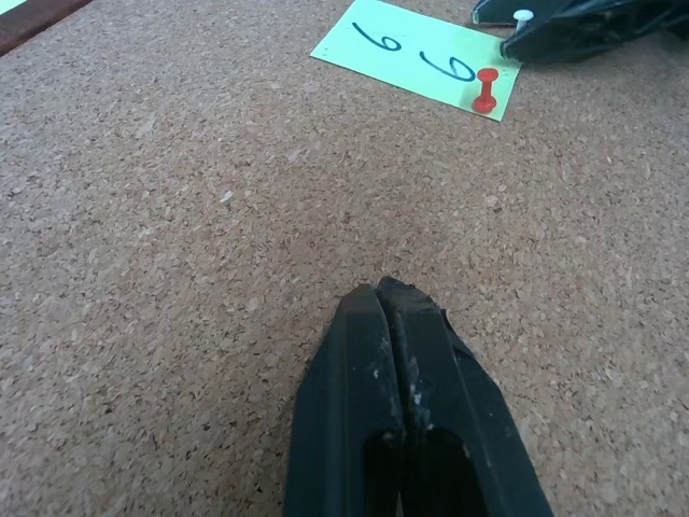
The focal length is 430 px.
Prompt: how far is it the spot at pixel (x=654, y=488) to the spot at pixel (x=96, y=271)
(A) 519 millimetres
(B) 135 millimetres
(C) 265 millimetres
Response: B

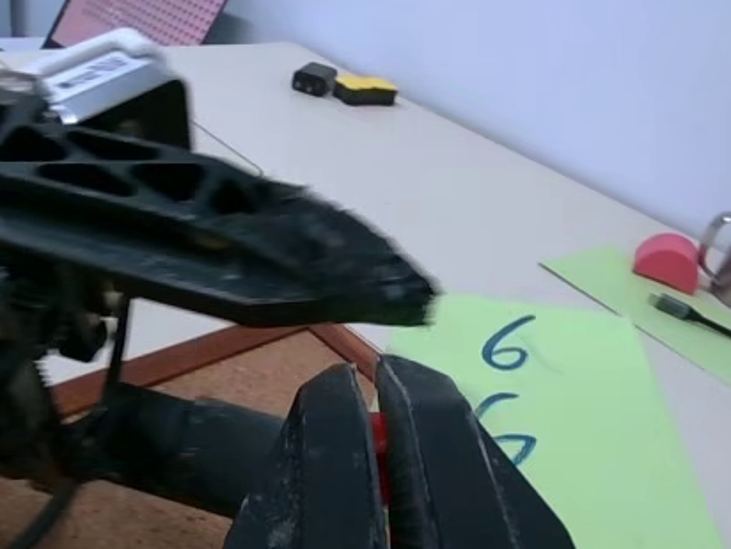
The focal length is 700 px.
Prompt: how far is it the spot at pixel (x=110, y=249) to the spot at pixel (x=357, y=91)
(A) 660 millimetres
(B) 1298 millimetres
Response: A

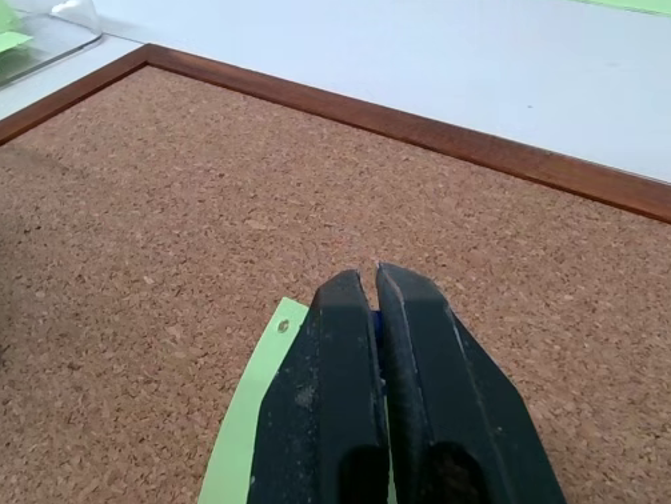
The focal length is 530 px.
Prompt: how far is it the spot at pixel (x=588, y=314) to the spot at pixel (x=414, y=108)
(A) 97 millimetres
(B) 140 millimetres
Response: B

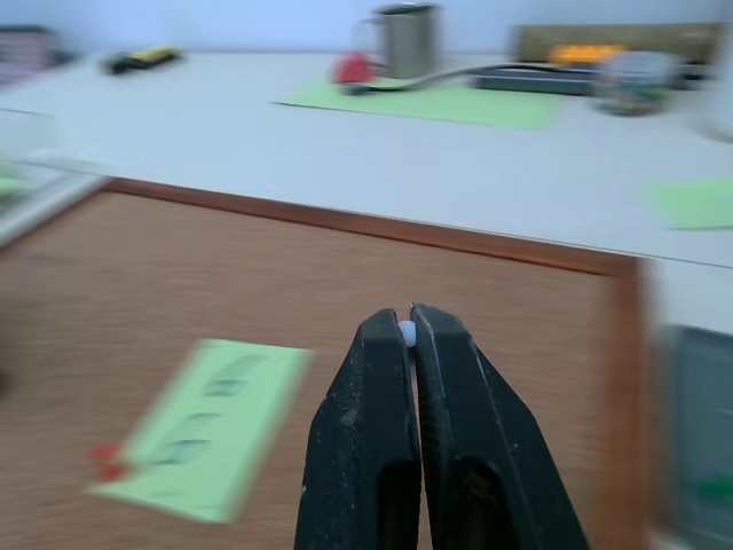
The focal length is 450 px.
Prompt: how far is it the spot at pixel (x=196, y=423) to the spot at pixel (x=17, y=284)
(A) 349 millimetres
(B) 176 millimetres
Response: B

